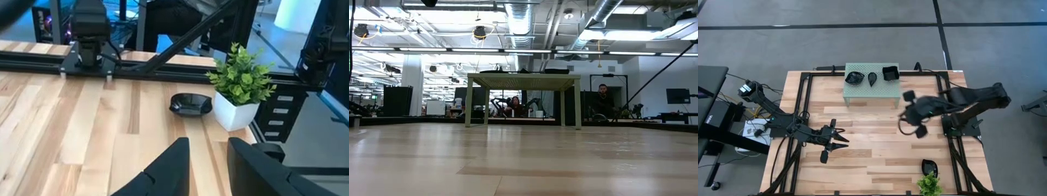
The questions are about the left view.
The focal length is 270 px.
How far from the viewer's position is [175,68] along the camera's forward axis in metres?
0.74

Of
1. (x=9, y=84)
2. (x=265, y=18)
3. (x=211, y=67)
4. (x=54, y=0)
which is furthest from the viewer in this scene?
(x=265, y=18)

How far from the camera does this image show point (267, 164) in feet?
0.26

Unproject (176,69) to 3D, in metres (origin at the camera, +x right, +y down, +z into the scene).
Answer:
(0.006, -0.076, 0.734)

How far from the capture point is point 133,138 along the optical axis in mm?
494

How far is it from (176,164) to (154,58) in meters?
0.63

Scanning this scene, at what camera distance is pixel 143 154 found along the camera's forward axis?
0.46m

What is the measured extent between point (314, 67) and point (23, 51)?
0.79 meters

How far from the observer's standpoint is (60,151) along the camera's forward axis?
44.7 centimetres

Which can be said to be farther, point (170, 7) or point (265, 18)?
point (265, 18)

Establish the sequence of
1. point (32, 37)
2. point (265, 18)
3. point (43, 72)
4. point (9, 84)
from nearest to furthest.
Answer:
point (9, 84)
point (43, 72)
point (32, 37)
point (265, 18)

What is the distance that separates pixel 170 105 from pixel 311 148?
1733mm

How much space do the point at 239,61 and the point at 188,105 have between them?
15.4 cm

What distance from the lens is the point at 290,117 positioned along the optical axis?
781mm

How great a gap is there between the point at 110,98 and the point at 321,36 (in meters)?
0.55

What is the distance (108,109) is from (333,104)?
2520 mm

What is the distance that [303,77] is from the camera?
754mm

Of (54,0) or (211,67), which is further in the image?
(54,0)

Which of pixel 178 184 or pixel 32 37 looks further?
pixel 32 37

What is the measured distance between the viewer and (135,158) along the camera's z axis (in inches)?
17.82

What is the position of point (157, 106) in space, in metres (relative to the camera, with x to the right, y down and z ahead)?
(-0.037, 0.018, 0.594)

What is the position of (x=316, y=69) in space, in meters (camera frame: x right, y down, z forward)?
(0.390, -0.080, 0.723)

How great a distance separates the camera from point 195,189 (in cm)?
40.8
